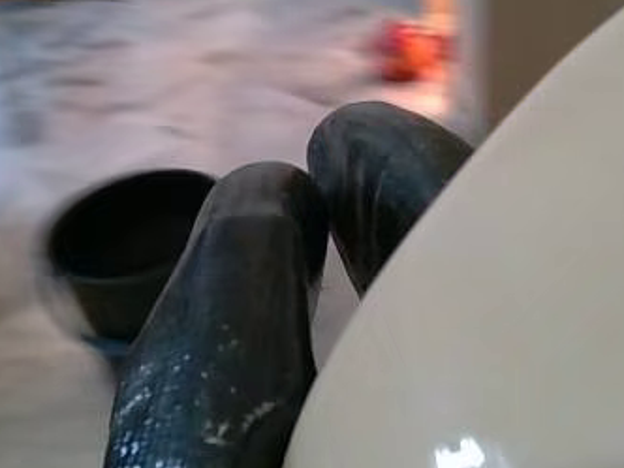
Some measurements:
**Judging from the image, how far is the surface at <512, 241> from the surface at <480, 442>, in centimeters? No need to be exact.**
2 centimetres

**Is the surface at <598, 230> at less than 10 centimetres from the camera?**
Yes

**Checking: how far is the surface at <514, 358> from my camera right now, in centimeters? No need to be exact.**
8 centimetres

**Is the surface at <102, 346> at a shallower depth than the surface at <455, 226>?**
No

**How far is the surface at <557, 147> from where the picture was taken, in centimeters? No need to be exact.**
8 centimetres

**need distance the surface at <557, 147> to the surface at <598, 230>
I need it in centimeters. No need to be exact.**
1 centimetre

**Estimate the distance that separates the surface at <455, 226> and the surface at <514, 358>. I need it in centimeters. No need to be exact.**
2 centimetres

